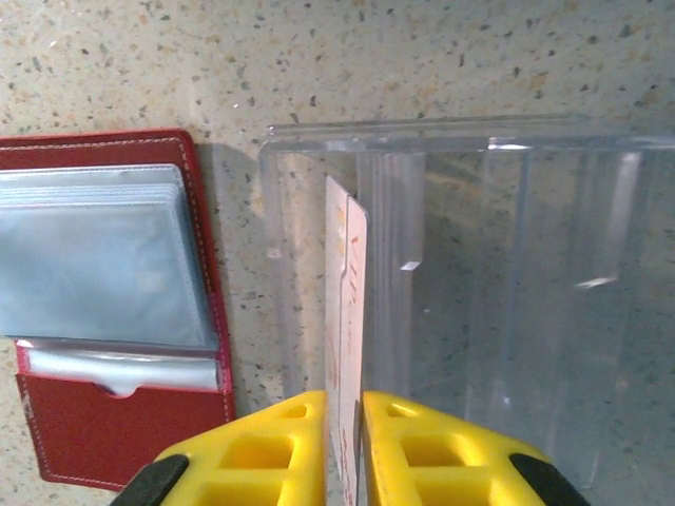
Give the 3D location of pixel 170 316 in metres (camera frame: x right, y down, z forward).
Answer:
(-0.061, 0.021, 0.148)

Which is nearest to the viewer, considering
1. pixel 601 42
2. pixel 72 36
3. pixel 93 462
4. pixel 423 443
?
pixel 423 443

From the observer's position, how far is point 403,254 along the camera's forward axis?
0.438 ft

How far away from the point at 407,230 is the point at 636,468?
0.118m

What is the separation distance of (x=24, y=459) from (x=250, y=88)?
0.737 feet

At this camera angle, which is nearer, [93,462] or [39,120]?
[39,120]

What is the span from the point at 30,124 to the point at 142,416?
12.2 centimetres

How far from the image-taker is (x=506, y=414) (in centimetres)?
14.6

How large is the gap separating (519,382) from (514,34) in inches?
4.25

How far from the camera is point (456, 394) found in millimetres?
147

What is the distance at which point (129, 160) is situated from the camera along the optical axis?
0.136 meters

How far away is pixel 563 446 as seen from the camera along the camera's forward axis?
147 mm

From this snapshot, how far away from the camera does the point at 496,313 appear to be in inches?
5.28

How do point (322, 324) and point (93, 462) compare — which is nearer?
point (322, 324)

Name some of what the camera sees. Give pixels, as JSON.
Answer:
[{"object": "credit card", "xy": [346, 264]}, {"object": "acrylic tray", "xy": [506, 137]}]

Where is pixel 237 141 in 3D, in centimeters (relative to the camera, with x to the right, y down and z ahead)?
(-3.3, -3.8, 13.4)

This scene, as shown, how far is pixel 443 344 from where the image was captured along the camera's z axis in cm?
14.1

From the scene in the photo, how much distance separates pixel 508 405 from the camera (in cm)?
14.4
